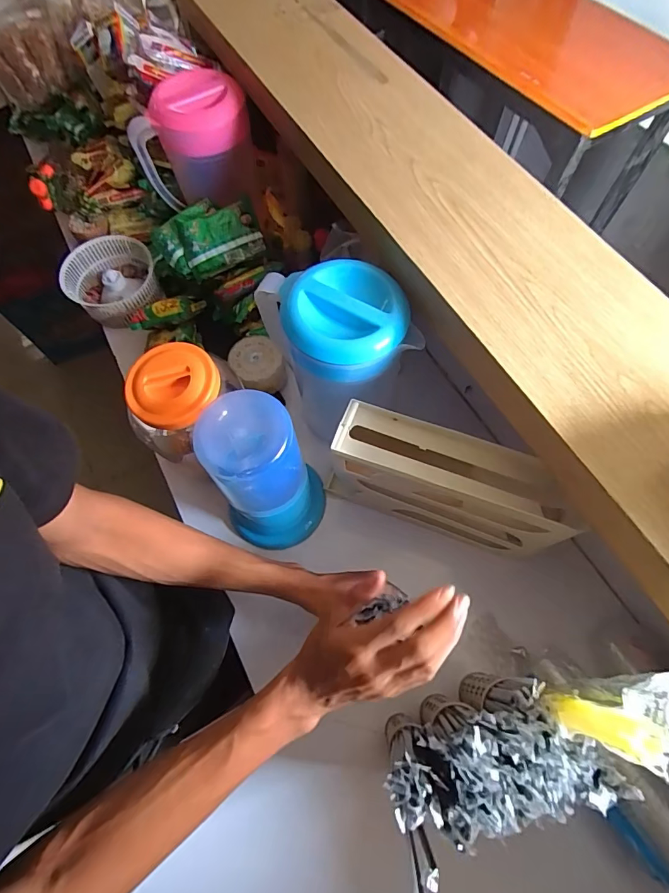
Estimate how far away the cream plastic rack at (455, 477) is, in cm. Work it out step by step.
Edges: (330, 444), (581, 527)
True span ≈ 35.2 cm
Span in pixels = √((581 - 330)² + (527 - 444)²) = 264 px
Focal length ≈ 430 px
Distance from the camera = focal length × true span / span in pixels = 430 × 35.2 / 264 = 57.3 cm
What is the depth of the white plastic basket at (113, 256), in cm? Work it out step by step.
Edges: (77, 304), (144, 244)
True span ≈ 17.0 cm
Span in pixels = √((144 - 77)² + (304 - 244)²) = 90 px
Distance from the camera = focal length × true span / span in pixels = 430 × 17.0 / 90 = 81.2 cm
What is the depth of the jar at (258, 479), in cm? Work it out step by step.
Edges: (222, 395), (297, 545)
True span ≈ 21.8 cm
Span in pixels = √((297 - 222)² + (545 - 395)²) = 168 px
Distance from the camera = focal length × true span / span in pixels = 430 × 21.8 / 168 = 55.8 cm
